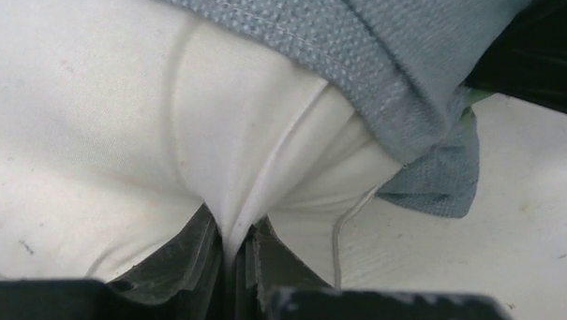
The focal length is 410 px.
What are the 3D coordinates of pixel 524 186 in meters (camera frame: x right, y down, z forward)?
(0.173, 0.019, 0.304)

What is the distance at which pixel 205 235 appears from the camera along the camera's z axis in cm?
10.5

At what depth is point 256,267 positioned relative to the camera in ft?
0.284

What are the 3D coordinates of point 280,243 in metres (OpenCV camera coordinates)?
(-0.001, 0.021, 0.102)

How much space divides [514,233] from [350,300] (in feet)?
1.036

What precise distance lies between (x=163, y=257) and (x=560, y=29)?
7.02 inches

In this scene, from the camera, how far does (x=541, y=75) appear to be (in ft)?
0.625

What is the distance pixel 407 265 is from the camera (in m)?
0.301

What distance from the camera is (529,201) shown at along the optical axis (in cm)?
30.3

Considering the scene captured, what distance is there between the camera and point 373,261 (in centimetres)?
30.1

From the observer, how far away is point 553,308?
0.298 m

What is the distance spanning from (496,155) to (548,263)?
0.085m

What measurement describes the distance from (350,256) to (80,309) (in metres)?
0.285

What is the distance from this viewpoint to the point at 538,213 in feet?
0.993

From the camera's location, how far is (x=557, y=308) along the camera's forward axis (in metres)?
0.298

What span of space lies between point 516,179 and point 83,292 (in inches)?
12.96

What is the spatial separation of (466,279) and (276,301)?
307 mm

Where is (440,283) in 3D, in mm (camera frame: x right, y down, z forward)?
(113, 90, 300)
